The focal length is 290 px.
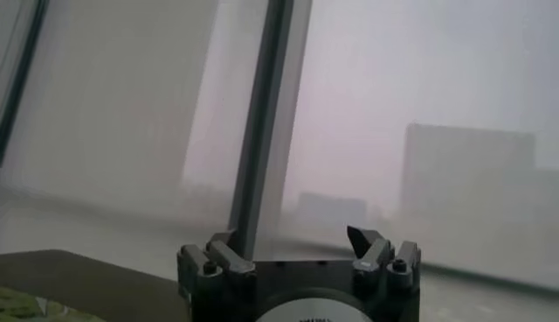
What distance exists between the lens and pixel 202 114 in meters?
1.064

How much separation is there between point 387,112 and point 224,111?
22.15 inches

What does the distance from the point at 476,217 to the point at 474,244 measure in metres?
0.078

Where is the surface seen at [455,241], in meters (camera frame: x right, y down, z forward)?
(0.505, 0.216, 0.830)

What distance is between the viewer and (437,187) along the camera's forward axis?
86.4cm

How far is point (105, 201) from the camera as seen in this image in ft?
3.474

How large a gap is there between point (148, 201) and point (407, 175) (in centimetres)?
89.0

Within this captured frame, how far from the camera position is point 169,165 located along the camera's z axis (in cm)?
104.8

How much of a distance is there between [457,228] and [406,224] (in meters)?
0.143

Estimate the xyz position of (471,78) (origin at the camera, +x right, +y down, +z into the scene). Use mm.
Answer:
(599, -278, 901)

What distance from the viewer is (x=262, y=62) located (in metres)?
1.048

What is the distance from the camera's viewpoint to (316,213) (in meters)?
0.911

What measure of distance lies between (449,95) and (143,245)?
1139 mm

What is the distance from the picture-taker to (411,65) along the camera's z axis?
943 mm

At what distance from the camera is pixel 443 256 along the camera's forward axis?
82.8cm

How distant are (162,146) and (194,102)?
0.203 metres

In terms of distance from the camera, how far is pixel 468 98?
2.931ft

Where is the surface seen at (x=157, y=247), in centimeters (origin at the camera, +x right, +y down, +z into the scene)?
(-43.2, 28.0, 99.8)
